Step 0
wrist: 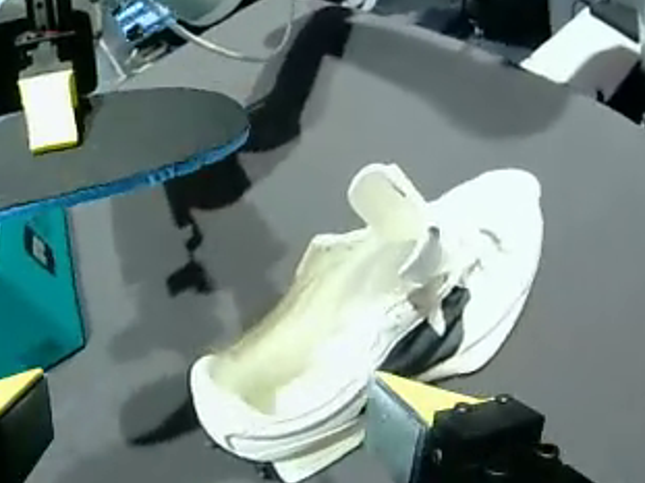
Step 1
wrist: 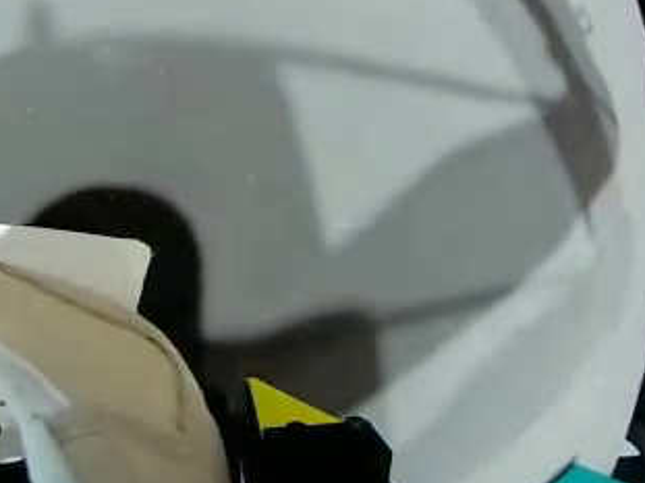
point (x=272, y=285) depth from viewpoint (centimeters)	18.2
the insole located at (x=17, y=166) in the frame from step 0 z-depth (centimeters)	14.0
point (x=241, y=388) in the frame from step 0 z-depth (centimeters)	23.6
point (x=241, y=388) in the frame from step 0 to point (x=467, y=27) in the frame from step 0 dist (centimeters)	215.4
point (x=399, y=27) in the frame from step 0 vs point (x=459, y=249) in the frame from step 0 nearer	point (x=459, y=249) in the frame from step 0
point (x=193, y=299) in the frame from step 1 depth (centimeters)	16.5
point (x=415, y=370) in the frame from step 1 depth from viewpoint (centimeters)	23.5
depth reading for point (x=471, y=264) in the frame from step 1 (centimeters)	25.1
